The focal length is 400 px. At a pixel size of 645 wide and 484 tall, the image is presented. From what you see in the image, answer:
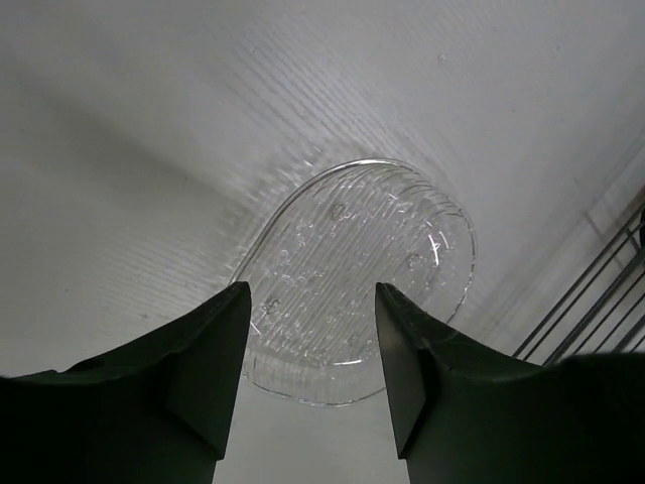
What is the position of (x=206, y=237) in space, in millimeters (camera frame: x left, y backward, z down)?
(56, -185, -5)

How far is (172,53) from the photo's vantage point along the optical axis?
15.0 cm

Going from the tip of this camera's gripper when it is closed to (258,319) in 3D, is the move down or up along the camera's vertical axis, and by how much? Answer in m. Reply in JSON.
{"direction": "down", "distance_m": 0.023}

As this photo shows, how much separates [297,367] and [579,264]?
243 millimetres

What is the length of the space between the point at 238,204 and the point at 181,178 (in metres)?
0.027

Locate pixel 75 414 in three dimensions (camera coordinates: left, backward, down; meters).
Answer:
(0.032, -0.049, 0.021)

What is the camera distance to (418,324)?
9.9cm

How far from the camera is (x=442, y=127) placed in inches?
8.35

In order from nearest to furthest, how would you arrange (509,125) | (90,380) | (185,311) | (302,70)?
(90,380), (302,70), (185,311), (509,125)

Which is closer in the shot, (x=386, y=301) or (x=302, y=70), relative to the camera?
(x=386, y=301)

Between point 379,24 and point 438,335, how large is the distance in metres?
0.147

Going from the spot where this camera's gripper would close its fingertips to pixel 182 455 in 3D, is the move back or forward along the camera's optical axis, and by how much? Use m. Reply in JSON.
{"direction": "back", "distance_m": 0.068}

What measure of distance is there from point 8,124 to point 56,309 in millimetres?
78

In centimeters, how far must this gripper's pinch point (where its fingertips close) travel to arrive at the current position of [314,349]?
10.3

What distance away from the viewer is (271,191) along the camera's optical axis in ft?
0.618

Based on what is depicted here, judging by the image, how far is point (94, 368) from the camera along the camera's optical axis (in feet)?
0.231

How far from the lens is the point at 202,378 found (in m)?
0.093

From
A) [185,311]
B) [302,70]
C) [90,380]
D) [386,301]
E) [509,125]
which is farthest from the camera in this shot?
[509,125]

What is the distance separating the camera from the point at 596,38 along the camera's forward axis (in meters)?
0.229

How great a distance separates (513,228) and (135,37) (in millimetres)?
243

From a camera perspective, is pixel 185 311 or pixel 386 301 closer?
pixel 386 301

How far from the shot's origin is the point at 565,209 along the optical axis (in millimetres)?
282

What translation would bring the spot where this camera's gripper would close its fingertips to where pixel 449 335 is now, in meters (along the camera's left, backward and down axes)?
(-0.035, 0.057, 0.004)

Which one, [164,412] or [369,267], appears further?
[369,267]

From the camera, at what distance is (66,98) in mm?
143

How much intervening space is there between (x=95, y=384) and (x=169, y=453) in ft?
0.103

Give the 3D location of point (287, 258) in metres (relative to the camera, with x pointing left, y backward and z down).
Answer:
(0.020, -0.208, 0.006)
